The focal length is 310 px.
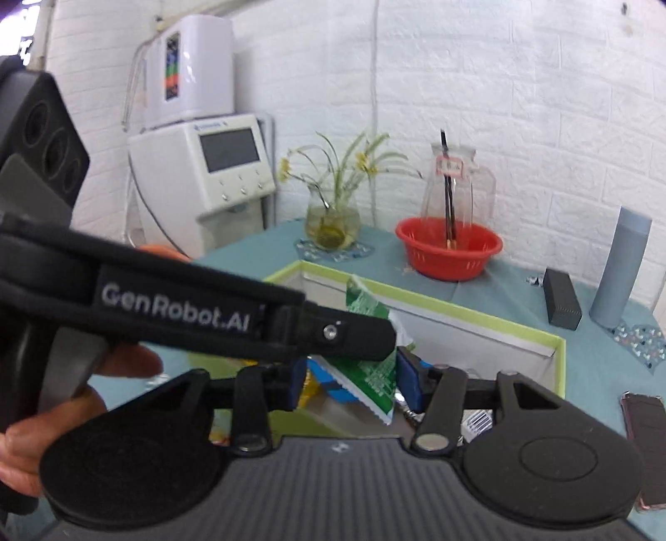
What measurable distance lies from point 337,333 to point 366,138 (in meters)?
0.622

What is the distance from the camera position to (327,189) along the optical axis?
22.83 inches

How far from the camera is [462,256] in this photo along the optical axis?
43.9 centimetres

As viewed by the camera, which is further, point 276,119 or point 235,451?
point 276,119

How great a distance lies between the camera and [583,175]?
0.413m

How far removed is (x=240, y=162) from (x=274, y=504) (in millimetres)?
768

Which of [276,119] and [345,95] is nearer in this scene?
[345,95]

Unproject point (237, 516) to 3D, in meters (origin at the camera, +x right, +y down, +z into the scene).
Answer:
(-0.016, 0.035, 0.034)

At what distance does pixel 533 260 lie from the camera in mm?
529

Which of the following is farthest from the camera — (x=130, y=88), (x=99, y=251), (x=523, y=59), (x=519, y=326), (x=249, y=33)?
(x=249, y=33)

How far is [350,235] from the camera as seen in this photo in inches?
23.49

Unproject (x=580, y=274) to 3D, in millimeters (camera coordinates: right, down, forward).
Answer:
(465, -4, 479)

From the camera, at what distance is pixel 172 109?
0.609 metres

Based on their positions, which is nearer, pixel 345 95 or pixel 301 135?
pixel 345 95

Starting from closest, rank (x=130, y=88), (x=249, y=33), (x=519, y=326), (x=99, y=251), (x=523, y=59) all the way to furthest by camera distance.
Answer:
1. (x=99, y=251)
2. (x=519, y=326)
3. (x=523, y=59)
4. (x=130, y=88)
5. (x=249, y=33)

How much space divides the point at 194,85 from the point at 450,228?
0.654 metres

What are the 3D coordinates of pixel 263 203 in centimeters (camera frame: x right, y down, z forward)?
(-23.0, -21.0, 85.9)

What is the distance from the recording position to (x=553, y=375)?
7.63 inches

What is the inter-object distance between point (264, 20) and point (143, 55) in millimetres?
362

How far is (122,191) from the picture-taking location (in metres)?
0.857

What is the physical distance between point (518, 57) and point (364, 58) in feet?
1.057

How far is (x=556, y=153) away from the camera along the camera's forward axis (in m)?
0.428

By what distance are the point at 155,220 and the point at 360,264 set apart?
66.1cm
